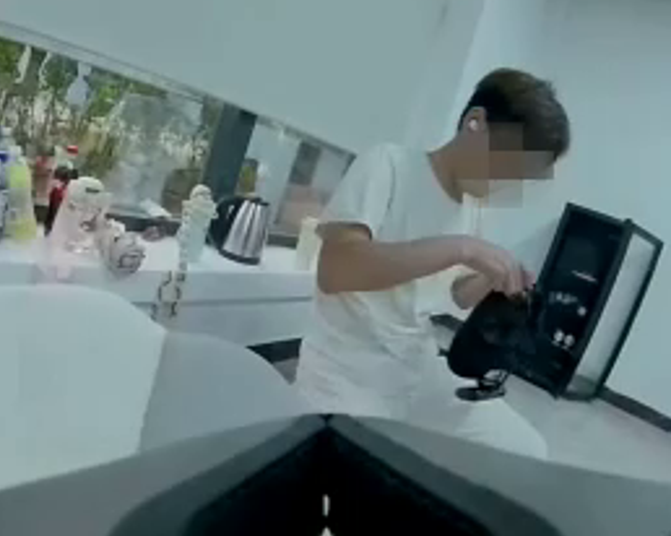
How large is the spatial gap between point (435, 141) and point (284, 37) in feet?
3.087

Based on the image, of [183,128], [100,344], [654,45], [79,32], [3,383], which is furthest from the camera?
[654,45]

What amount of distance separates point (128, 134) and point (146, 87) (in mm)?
168

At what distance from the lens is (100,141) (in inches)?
43.90

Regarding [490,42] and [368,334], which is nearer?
[368,334]

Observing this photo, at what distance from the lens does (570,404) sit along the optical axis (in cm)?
214.1

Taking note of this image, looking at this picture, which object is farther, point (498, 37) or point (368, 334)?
point (498, 37)

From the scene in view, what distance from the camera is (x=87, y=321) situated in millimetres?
544

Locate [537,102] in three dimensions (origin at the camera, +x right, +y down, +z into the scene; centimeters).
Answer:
(40.9, -32.6, 69.9)

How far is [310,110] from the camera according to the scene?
137.4 cm

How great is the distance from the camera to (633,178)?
210.4cm

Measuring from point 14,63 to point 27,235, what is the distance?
563 millimetres

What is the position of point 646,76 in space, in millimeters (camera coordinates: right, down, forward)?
(2034, -1192, 1984)

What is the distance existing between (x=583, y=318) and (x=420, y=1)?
1.977 metres

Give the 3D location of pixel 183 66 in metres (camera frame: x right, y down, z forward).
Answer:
(-0.432, -0.566, 0.978)

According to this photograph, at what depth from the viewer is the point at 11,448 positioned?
416mm

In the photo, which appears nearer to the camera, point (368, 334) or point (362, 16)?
point (368, 334)

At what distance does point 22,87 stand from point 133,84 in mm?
349

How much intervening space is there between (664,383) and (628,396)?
0.244m

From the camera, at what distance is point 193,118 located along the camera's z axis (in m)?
1.305

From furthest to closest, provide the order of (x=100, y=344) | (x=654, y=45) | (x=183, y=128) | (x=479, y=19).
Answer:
(x=654, y=45) > (x=479, y=19) > (x=183, y=128) > (x=100, y=344)

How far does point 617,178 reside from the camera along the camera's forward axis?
7.073 ft

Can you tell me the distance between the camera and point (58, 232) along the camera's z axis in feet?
2.645
